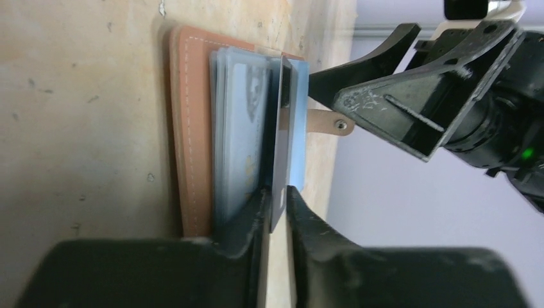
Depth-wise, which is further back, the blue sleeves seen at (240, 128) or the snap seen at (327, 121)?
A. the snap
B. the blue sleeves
A.
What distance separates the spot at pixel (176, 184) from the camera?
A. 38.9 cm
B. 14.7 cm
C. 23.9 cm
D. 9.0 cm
D.
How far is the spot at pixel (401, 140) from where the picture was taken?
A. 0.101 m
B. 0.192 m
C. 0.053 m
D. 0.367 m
B.
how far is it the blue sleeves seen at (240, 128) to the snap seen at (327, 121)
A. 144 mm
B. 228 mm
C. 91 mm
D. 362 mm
A.
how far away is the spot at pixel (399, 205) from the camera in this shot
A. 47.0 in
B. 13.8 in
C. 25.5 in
C.
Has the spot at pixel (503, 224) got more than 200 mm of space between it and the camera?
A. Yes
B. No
A.
